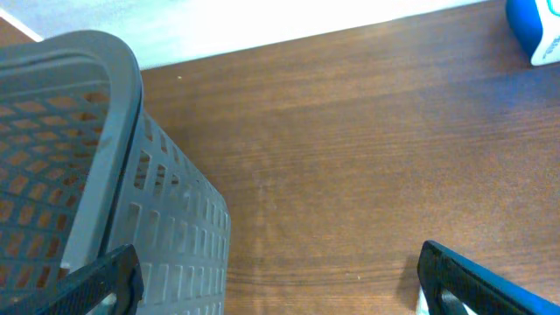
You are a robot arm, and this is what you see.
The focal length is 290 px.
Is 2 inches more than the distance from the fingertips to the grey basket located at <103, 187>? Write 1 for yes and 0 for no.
0

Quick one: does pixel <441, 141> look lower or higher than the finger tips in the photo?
higher

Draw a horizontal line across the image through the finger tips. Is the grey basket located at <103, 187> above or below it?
above

